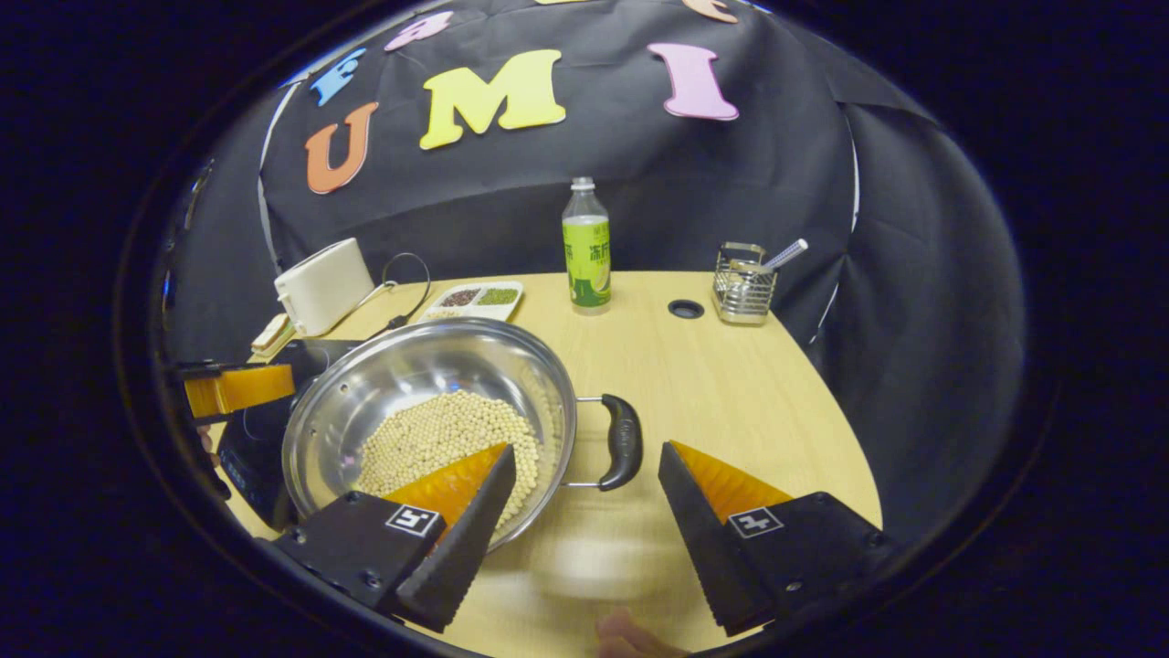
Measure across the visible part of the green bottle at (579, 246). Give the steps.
Physical span: about 5.9 cm
Edge pixels: (564, 247), (609, 245)
Span in the image = sqrt((609 - 564)^2 + (247 - 245)^2) = 45 px
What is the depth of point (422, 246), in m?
0.64
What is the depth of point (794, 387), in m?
0.27
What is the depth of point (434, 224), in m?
0.60
